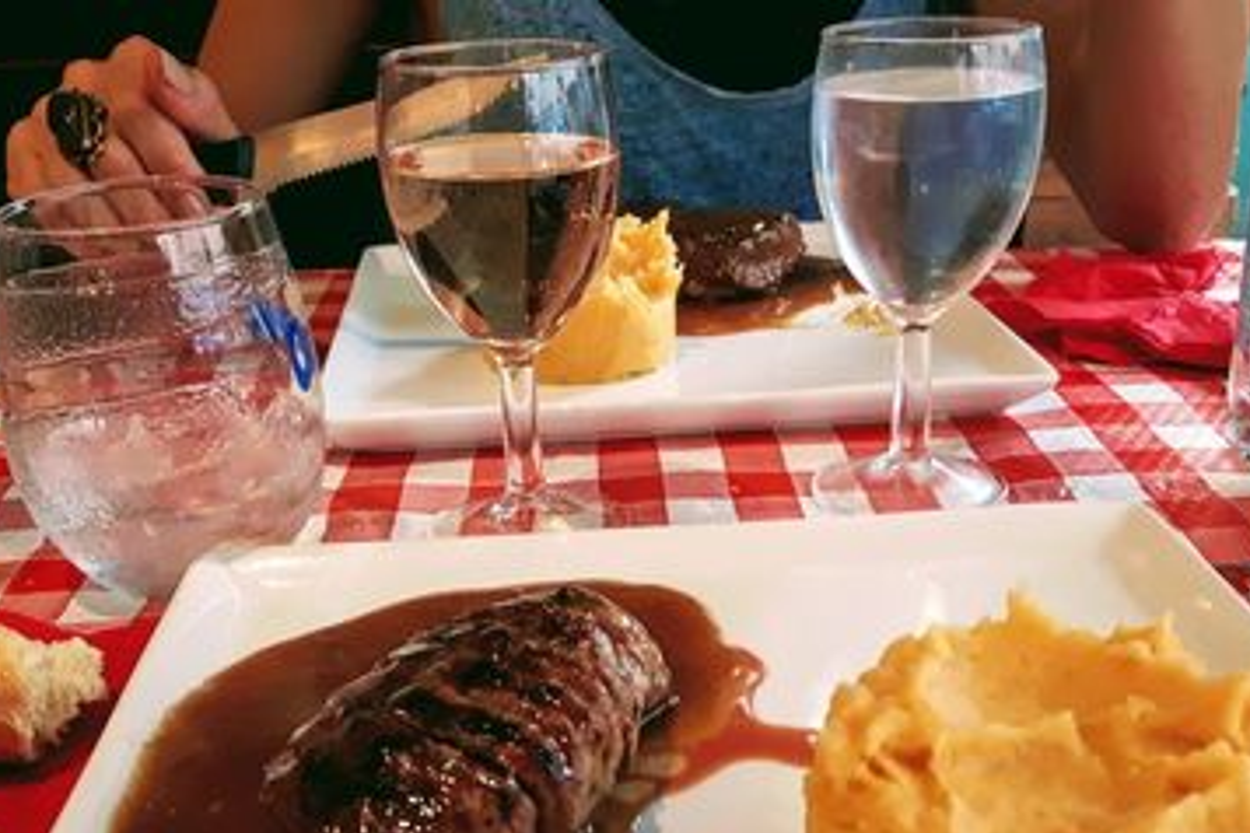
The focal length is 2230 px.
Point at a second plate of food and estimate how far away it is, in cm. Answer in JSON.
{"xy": [726, 831], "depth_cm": 51.6}
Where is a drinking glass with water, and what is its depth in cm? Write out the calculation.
Location: (922, 204)
Edge pixels: (901, 491), (936, 19)
Apparent size = sqrt((936 - 901)**2 + (491 - 19)**2) = 473 px
Physical size ~ 14.2 cm
Depth = focal length * physical size / apparent size = 2230 * 14.2 / 473 = 66.9 cm
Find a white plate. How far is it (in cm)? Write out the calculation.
Location: (681, 397)
Edge pixels: (330, 376), (1052, 376)
Apparent size = 1052 - 330 = 722 px
Physical size ~ 24.8 cm
Depth = focal length * physical size / apparent size = 2230 * 24.8 / 722 = 76.6 cm
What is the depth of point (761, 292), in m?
0.854
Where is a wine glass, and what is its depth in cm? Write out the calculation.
Location: (502, 222)
Edge pixels: (488, 43), (530, 530)
Apparent size = sqrt((530 - 488)**2 + (530 - 43)**2) = 489 px
Physical size ~ 14.4 cm
Depth = focal length * physical size / apparent size = 2230 * 14.4 / 489 = 65.7 cm
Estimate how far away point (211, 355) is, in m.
0.651
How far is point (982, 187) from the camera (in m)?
0.666
